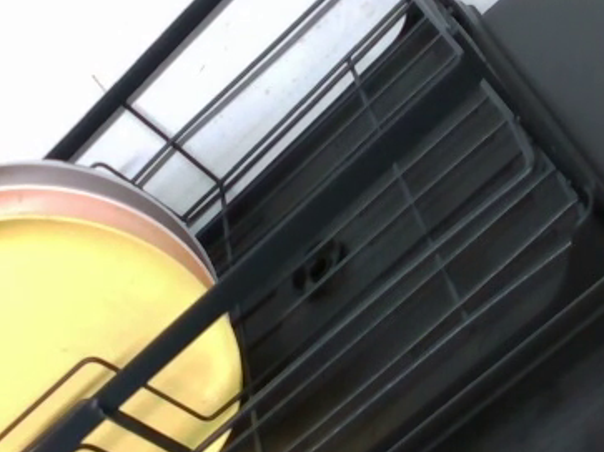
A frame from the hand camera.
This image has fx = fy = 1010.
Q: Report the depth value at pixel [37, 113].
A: About 67.7 centimeters.
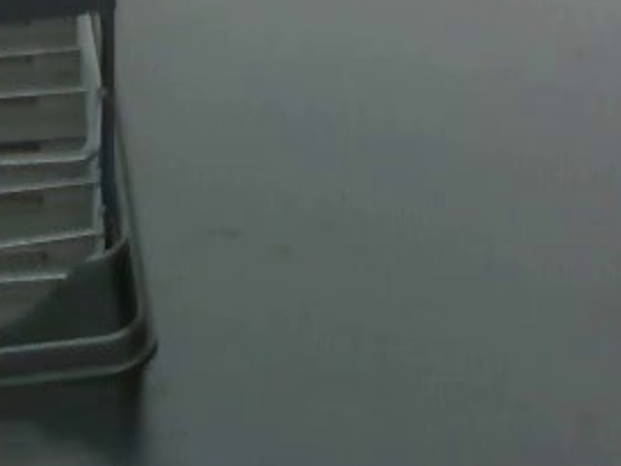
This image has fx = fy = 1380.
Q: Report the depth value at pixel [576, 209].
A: About 49.0 centimeters.
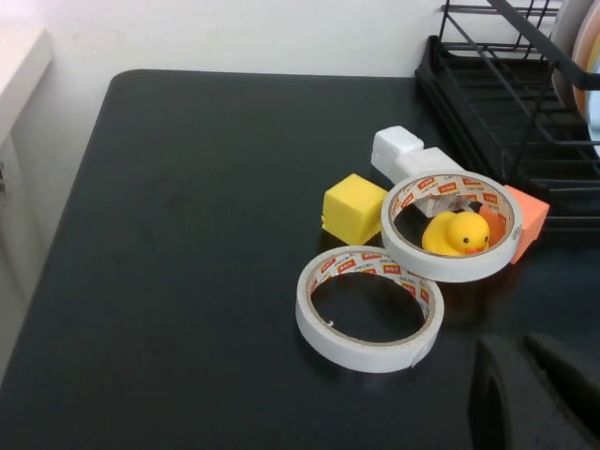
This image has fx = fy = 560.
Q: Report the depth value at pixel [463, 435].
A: About 30.5 centimeters.
